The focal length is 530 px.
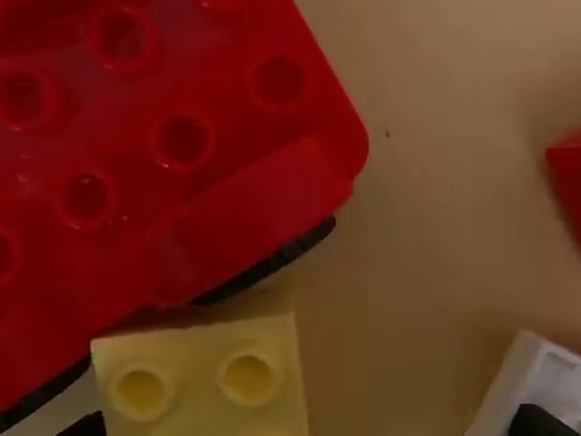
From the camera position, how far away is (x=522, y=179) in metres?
0.099

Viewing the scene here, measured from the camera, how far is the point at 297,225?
73 mm

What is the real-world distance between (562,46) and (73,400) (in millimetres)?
116

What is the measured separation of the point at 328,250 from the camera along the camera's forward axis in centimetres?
10.0

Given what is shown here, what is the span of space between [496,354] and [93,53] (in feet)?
0.292

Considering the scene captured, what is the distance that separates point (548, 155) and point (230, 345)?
2.64 inches

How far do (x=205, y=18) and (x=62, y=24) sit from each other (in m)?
0.020

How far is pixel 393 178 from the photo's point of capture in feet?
0.326

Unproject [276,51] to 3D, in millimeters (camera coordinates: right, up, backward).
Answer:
(-2, 23, -76)

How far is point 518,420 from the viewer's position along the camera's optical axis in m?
0.087

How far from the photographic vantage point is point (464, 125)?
9.9cm

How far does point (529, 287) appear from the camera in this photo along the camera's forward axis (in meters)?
0.101

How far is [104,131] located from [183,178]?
0.044ft

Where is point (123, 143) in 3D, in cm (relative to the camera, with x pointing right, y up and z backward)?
(-2.4, 1.1, -7.8)

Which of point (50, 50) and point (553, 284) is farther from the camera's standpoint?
point (553, 284)

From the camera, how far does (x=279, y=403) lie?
0.260 feet

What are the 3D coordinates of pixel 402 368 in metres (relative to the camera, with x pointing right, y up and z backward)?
(0.022, -0.030, -0.102)

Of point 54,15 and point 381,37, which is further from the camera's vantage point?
point 381,37

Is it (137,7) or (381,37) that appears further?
(381,37)

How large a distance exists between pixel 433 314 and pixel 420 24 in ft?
0.179

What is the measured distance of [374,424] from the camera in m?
0.103
